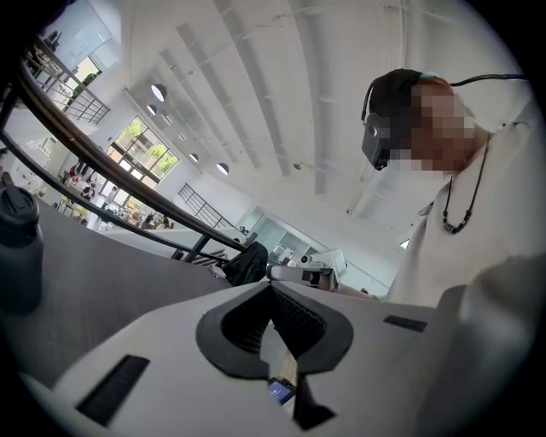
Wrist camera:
Q1. Say the depth of the surface at (x=276, y=270). [mm]
A1. Maybe 217 millimetres.

Q2. nearer the camera? the surface at (x=336, y=307) or the surface at (x=303, y=263)
A2. It's the surface at (x=336, y=307).

Q3. Quick one: depth of the surface at (x=243, y=303) in mm?
A3. Approximately 75 millimetres.

